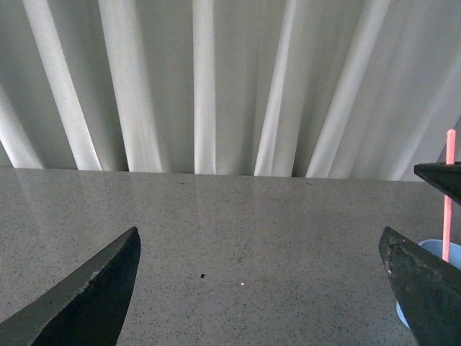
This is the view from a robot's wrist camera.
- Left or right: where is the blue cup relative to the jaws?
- Right, no doubt.
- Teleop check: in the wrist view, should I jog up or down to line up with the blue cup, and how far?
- I'd say 177 mm down.
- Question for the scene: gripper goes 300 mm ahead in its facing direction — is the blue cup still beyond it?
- No.
